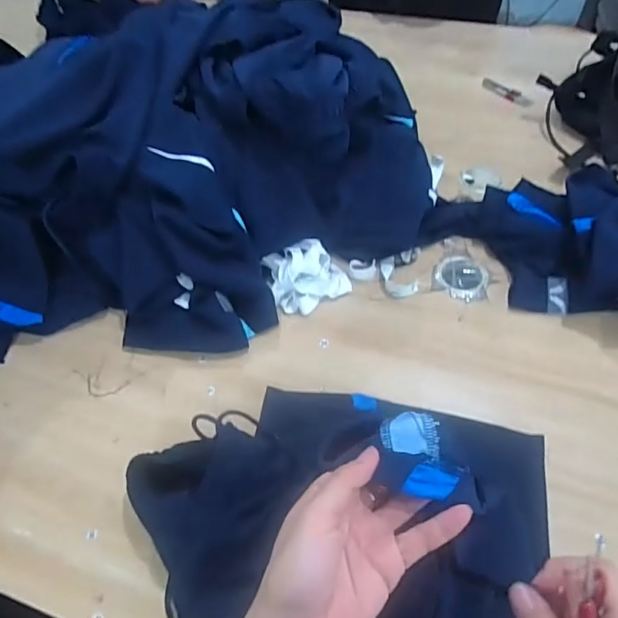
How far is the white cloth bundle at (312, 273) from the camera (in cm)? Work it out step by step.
Edges: (276, 306), (347, 275)
Real size across the view ≈ 10.1 cm
Size in pixels = √((347 − 276)² + (306 − 275)²) = 77 px
Focal length ≈ 480 px
Distance from the camera = focal length × real size ÷ size in pixels = 480 × 10.1 ÷ 77 = 63.0 cm
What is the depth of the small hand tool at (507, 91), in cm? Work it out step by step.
Edges: (482, 82), (532, 103)
Real size across the view ≈ 9.8 cm
Size in pixels = √((532 − 482)² + (103 − 82)²) = 54 px
Distance from the camera = focal length × real size ÷ size in pixels = 480 × 9.8 ÷ 54 = 87.1 cm
